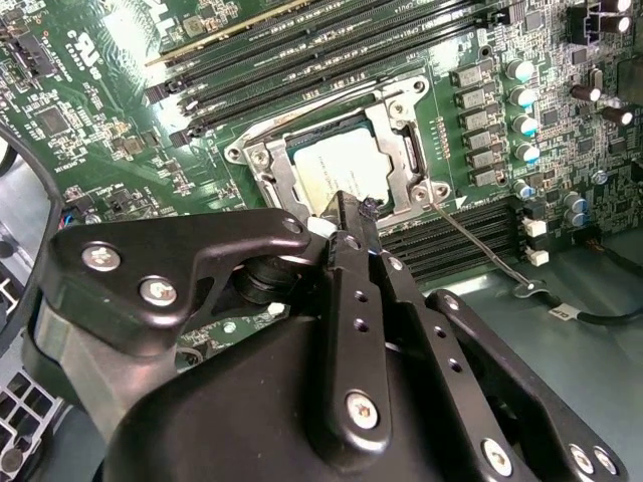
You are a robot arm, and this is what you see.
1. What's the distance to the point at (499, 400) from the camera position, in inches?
4 inches
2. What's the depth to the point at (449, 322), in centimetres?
11 centimetres
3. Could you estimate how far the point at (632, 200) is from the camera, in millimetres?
218 millimetres
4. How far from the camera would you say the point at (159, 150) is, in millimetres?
196 millimetres
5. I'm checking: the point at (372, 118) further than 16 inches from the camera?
no
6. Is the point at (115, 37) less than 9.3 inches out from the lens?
yes
